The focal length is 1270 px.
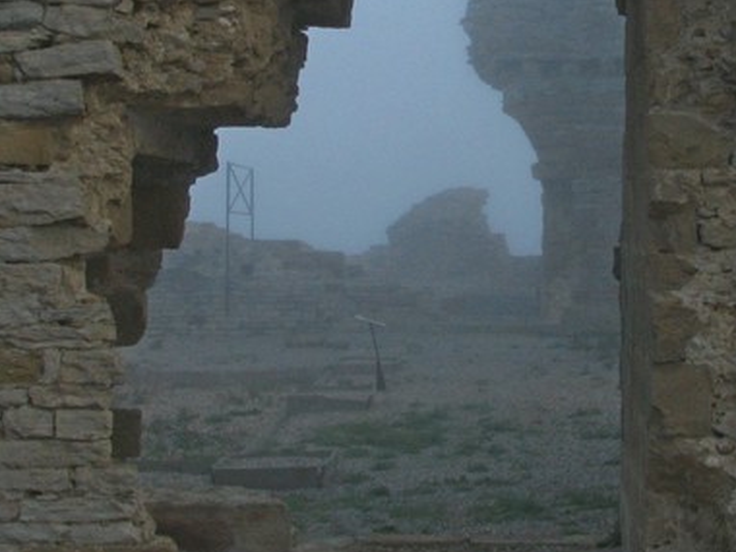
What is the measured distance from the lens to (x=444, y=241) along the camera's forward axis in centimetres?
3448

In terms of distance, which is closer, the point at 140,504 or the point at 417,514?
the point at 140,504

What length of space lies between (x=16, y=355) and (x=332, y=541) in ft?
10.1

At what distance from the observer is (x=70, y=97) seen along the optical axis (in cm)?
519

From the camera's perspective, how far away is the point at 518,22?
2857 cm

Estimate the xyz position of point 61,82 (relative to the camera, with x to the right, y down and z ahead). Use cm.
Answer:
(-123, -78, 520)

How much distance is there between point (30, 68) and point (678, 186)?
2699 millimetres

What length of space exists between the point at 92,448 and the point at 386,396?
34.4 feet

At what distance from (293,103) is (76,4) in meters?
1.85

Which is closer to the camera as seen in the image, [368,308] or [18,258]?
[18,258]

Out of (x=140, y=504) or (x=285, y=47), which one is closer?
(x=140, y=504)

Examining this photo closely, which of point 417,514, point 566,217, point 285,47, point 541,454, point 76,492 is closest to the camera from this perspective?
point 76,492

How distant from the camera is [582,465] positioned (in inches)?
411

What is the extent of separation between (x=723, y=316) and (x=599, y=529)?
327 centimetres

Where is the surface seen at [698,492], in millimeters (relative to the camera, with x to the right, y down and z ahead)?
(1392, 912, 5372)

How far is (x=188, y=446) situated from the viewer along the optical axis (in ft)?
39.4

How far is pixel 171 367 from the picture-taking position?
60.2 ft

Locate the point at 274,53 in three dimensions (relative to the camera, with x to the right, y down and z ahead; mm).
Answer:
(-462, -1097, 6260)

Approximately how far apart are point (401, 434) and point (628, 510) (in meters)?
5.80

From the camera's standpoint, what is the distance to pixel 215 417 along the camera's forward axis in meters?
13.9

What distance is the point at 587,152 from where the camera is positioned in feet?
77.1

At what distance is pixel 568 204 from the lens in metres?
23.4

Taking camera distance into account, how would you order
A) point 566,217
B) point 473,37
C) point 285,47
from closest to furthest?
point 285,47 → point 566,217 → point 473,37
